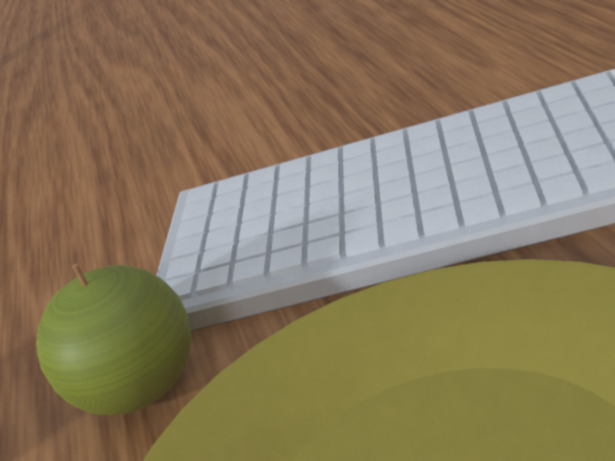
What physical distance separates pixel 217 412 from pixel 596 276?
160 mm

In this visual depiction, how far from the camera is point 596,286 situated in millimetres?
364

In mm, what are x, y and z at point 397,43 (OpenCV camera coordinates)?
(66, -138, 687)

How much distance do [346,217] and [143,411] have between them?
13.7 cm

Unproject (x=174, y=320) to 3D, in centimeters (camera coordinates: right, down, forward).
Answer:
(-5.7, 3.8, 39.9)

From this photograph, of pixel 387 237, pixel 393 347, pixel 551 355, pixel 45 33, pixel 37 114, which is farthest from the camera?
pixel 45 33

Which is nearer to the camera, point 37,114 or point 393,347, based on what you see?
point 393,347

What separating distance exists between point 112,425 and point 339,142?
242mm

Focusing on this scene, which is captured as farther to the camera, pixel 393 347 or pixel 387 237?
pixel 387 237

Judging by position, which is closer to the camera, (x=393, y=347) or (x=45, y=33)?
(x=393, y=347)

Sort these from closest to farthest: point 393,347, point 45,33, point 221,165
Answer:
point 393,347, point 221,165, point 45,33

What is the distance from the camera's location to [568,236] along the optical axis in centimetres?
42.3

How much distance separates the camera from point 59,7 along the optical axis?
1.149 meters

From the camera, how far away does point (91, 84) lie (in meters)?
0.841

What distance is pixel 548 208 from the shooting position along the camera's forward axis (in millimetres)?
421

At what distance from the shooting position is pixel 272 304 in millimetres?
445

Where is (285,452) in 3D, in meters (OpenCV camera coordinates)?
(-0.008, 0.085, 0.357)

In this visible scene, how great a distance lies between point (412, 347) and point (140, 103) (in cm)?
44.5

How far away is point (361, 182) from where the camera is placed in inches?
19.33

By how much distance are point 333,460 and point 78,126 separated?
0.488 metres

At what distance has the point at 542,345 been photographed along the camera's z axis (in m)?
0.357

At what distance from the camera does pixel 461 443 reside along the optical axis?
334 millimetres

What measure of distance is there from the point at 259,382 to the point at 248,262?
0.090 m
